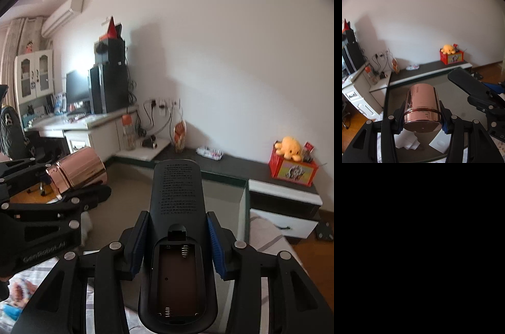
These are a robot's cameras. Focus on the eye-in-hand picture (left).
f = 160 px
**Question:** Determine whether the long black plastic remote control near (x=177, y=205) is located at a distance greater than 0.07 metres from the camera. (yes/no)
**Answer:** yes

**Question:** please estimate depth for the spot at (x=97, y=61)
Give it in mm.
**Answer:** 867 millimetres

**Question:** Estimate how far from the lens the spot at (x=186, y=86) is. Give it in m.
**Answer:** 1.016 metres

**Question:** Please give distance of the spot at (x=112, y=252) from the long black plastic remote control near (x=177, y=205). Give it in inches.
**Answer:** 2.2 inches

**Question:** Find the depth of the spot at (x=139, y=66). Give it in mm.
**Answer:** 1073 millimetres

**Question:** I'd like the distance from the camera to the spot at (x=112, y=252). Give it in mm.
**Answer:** 68 millimetres

